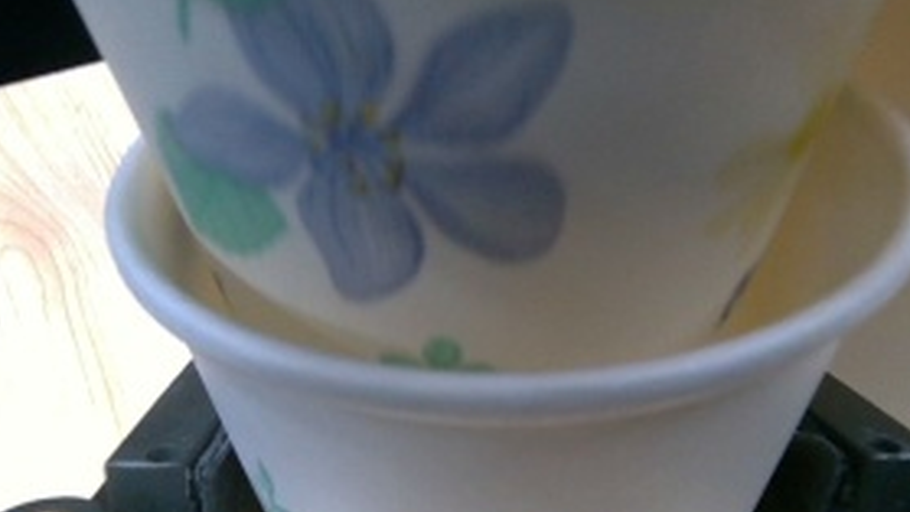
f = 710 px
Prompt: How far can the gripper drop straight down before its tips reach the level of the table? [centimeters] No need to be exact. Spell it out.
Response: eight centimetres

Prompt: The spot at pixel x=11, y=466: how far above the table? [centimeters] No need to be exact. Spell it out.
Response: zero centimetres

